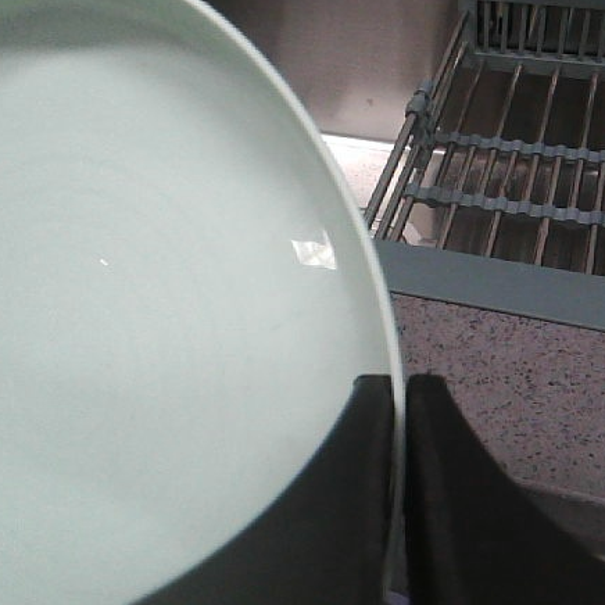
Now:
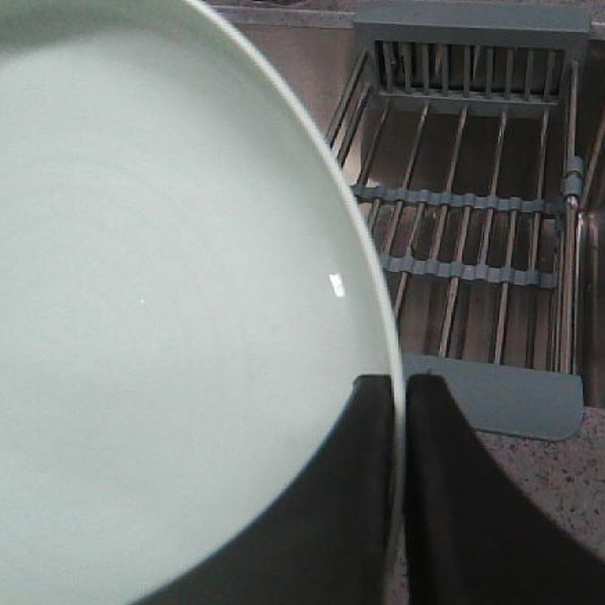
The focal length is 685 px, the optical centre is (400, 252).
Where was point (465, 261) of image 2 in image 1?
[556, 204]
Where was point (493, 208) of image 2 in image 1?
[583, 159]
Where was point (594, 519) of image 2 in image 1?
out of view
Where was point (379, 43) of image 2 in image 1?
[480, 3]
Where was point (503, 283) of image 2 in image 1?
[592, 225]
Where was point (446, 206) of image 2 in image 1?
[538, 155]
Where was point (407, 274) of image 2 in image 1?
[500, 212]
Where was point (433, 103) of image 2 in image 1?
[526, 63]
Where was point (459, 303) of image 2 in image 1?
[550, 239]
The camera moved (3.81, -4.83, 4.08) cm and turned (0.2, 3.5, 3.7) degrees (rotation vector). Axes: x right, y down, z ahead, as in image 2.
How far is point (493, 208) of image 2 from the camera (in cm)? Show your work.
Match in image 1: (583, 159)
Lens distortion: small
Corrected for the turn = (583, 159) rotated by (-0.2, -3.5, -3.7) degrees = (533, 153)
Shift in y = 153 - 208 = -55 px
Pixels from centre = 153 - 252 = -99 px
Depth = (focal length * move down - pixels from centre * move ahead) / shift = (685 * (-4.83) - (-99) * 4.08) / (-55) = (-3308.55 - (-403.92)) / (-55) = -2904.63 / (-55) = 52.8 cm
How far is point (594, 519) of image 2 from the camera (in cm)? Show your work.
Match in image 1: out of view, so can't triangulate
Depth ≈ 28.9 cm
